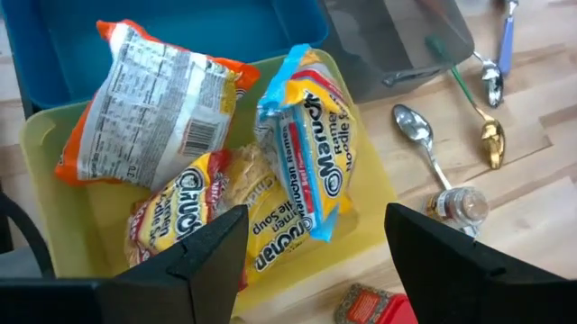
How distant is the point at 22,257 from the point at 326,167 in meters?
0.23

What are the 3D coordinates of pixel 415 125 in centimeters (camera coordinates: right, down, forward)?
(14.7, -4.7, 34.5)

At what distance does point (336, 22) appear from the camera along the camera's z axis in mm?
369

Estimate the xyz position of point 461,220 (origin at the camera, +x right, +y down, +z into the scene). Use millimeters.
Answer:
(165, 54, 281)

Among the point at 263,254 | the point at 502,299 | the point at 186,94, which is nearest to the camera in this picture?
the point at 502,299

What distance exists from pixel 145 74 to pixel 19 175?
16.4 cm

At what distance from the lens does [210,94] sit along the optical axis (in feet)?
0.71

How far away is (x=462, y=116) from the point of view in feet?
1.24

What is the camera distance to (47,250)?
0.614 feet

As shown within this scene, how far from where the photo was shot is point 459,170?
0.35m

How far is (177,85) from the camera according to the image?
0.20 meters

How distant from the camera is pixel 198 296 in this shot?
0.06m

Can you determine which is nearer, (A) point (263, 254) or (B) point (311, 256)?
(A) point (263, 254)

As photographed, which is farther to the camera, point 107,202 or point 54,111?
point 107,202

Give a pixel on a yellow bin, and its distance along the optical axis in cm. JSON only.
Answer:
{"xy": [45, 171], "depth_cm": 20.4}

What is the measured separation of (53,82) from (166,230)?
0.18 m

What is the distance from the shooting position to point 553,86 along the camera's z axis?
0.43 meters

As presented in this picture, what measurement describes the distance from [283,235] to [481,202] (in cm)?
19.6
